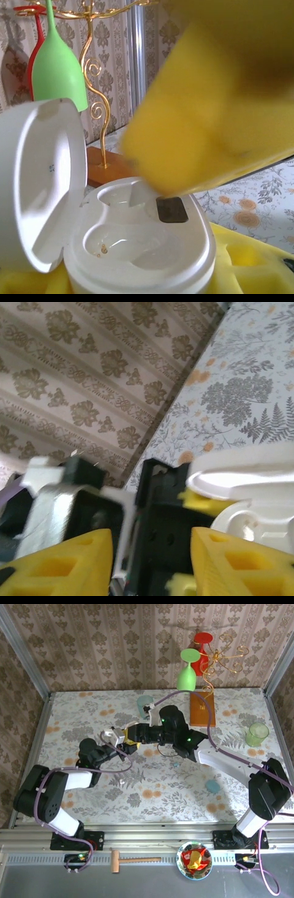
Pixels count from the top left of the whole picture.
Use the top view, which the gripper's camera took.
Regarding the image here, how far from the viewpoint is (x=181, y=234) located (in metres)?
0.063

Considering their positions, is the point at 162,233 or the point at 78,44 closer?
the point at 162,233

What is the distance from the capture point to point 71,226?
2.68 inches

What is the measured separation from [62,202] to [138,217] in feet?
0.100

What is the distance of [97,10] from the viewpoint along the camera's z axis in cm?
64.5

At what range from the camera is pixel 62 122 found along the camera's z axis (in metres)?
0.080

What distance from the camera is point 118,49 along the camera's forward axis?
75.2 centimetres

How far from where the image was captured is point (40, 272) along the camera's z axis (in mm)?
51

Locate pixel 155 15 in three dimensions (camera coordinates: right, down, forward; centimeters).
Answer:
(2.5, -41.2, 74.5)

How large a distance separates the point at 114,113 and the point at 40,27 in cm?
38.7

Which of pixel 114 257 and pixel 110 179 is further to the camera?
pixel 110 179

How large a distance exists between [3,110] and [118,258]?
0.514 meters

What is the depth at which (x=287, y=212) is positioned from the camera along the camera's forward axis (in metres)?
0.401

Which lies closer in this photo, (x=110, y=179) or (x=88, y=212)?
(x=88, y=212)

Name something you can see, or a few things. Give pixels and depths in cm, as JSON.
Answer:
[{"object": "charging case", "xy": [141, 245], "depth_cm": 6.2}]

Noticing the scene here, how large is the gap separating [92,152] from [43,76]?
0.285 metres

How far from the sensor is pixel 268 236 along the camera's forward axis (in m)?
0.352

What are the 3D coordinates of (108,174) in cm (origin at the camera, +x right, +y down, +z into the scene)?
(-8.2, 5.7, 49.9)
